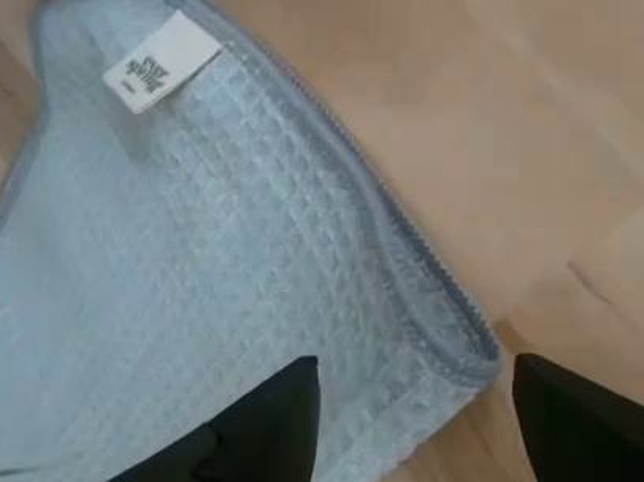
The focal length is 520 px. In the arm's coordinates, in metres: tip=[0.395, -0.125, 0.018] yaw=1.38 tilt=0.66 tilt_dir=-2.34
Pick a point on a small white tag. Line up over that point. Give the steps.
Small white tag: at (181, 48)
Where the gripper would land: (457, 362)
Gap right in the image ≈ -0.090 m
Gap up in the image ≈ 0.094 m
Image right, in the arm's axes = (cos(yaw), sin(yaw)) = (cos(1.38), sin(1.38)) = (0.190, 0.982)
Image up, in the arm's axes = (-sin(yaw), cos(yaw)) = (-0.982, 0.190)
Move = gap right × image right + gap up × image up = -0.090 × (0.190, 0.982) + 0.094 × (-0.982, 0.190) = (-0.109, -0.071) m
Target = tip + move = (0.395, -0.125) + (-0.109, -0.071) = (0.286, -0.196) m
Length of the move = √((-0.109)² + (-0.071)²) = 0.130 m
Lined up before moving (within 0.02 m)? 0.130 ≥ 0.02, so no
